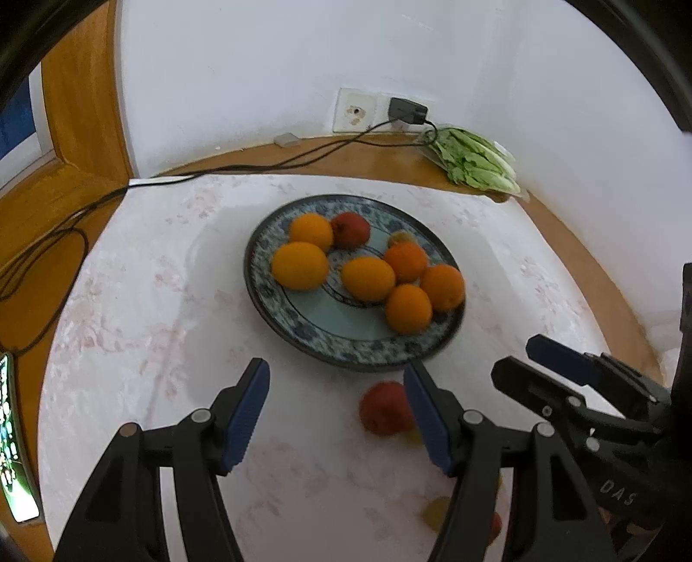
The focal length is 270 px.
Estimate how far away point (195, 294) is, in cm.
17.6
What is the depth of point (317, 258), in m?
0.173
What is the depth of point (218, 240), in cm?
21.2
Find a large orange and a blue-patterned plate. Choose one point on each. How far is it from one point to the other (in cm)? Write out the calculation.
Large orange: pixel (443, 283), depth ≈ 17.4 cm
Blue-patterned plate: pixel (347, 332), depth ≈ 17.4 cm
Difference across the image ≈ 7.5 cm
Depth difference = 17.4 - 17.4 = 0.0 cm
Total distance = √(difference across the image² + depth difference²) = √(7.5² + 0.0²) = 7.5 cm
